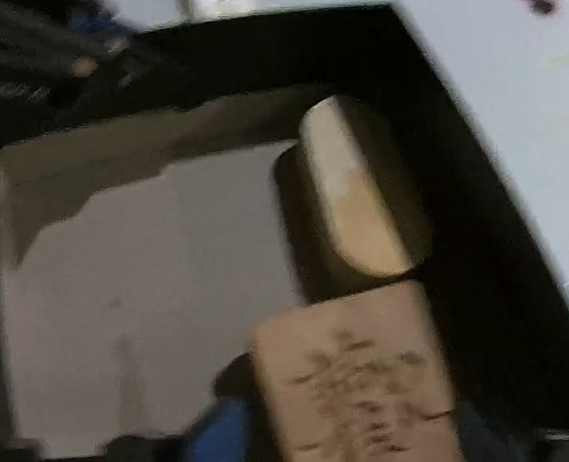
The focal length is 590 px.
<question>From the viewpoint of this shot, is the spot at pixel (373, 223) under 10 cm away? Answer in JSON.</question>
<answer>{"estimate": false}</answer>
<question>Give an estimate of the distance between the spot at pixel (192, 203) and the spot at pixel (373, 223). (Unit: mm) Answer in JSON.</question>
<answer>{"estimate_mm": 77}</answer>
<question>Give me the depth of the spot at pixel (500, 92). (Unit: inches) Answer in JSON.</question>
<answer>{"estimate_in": 12.0}</answer>
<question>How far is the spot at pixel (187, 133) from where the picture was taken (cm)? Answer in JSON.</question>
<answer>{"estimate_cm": 25.9}</answer>
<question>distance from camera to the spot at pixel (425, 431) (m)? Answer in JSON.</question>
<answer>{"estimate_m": 0.184}</answer>
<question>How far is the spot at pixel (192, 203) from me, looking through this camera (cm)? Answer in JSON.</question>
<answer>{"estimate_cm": 24.8}</answer>
